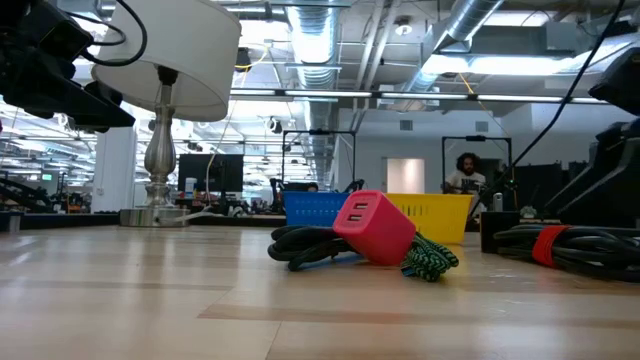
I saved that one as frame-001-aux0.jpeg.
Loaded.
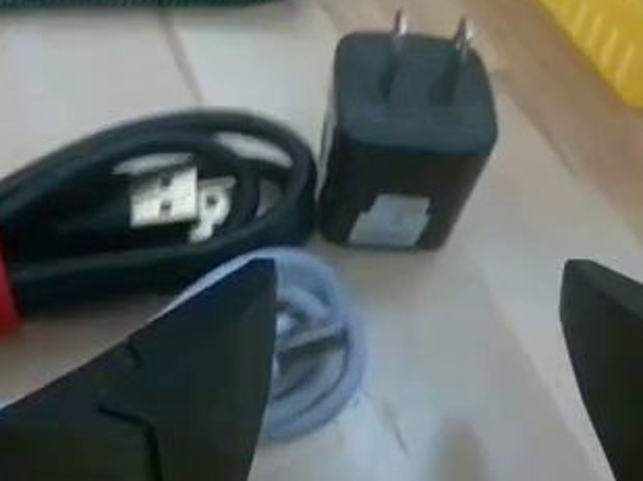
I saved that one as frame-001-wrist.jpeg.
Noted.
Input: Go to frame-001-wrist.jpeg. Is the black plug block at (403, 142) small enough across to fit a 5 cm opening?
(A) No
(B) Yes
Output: B
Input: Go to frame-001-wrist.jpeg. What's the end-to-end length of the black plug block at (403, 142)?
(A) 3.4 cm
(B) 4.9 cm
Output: B
